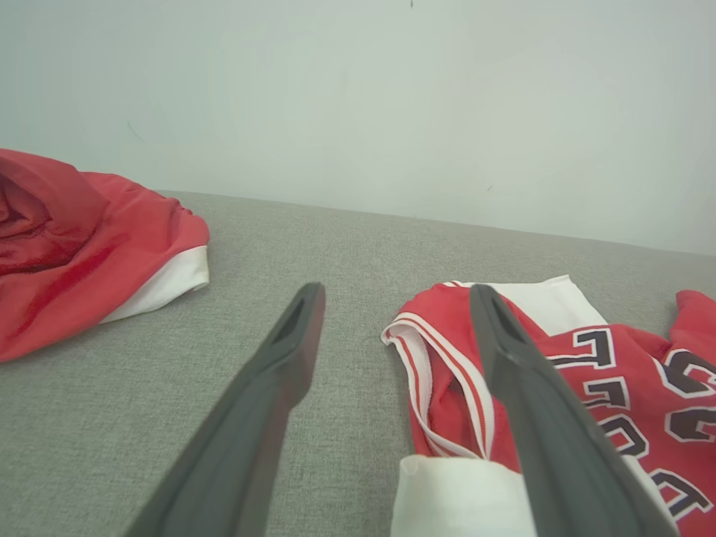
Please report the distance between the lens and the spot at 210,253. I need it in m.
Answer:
0.331 m
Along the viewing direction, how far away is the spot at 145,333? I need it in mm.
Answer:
243 mm
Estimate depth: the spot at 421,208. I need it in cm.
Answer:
65.0 cm
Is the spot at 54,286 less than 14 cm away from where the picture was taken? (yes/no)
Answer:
no
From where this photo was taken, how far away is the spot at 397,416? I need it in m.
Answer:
0.207 m
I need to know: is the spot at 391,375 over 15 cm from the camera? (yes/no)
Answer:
yes
